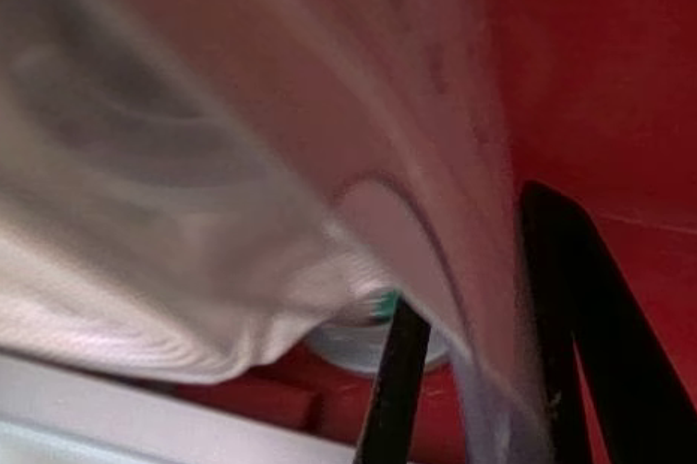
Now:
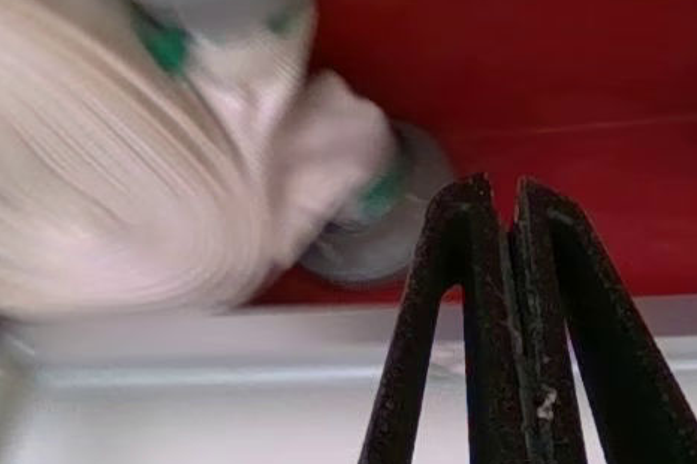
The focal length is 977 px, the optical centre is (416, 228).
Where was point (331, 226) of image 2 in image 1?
[340, 310]
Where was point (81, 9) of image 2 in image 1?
[16, 163]
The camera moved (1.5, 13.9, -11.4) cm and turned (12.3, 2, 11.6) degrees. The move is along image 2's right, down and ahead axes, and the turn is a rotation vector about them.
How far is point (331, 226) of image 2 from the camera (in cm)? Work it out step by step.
Match in image 1: (340, 310)
Lens distortion: small
Without the rotation = (340, 310) rotated by (-12.3, -2, -11.6) degrees = (342, 546)
Shift in y = 546 − 226 = 320 px
Pixels from centre = 546 − 228 = 318 px
Depth = (focal length × move down − pixels from centre × move ahead) ÷ shift = (977 × 13.9 − 318 × (-11.4)) ÷ 320 = (13580.3 − (-3625.2)) ÷ 320 = 17205.5 ÷ 320 = 53.8 cm
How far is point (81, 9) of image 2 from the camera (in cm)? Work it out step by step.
Match in image 1: (16, 163)
Lens distortion: small
Without the rotation = (16, 163) rotated by (-12.3, -2, -11.6) degrees = (-15, 462)
Shift in y = 462 − 9 = 453 px
Pixels from centre = 462 − 228 = 234 px
Depth = (focal length × move down − pixels from centre × move ahead) ÷ shift = (977 × 13.9 − 234 × (-11.4)) ÷ 453 = (13580.3 − (-2667.6)) ÷ 453 = 16247.9 ÷ 453 = 35.9 cm
